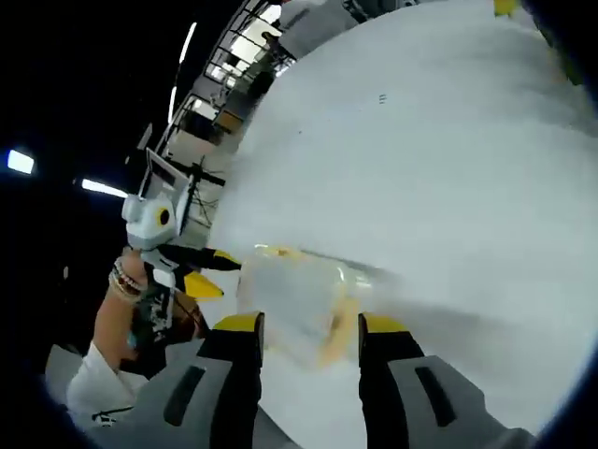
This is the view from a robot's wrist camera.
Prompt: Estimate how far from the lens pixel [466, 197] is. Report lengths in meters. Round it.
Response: About 0.15 meters.

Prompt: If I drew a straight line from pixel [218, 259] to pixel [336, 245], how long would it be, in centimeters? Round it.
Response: About 17 centimeters.

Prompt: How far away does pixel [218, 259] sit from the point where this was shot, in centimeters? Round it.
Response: About 27 centimeters.

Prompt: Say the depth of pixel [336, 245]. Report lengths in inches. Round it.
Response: About 10 inches.

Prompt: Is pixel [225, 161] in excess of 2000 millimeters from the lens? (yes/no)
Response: Yes.

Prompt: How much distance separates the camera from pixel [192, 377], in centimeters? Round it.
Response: About 4 centimeters.

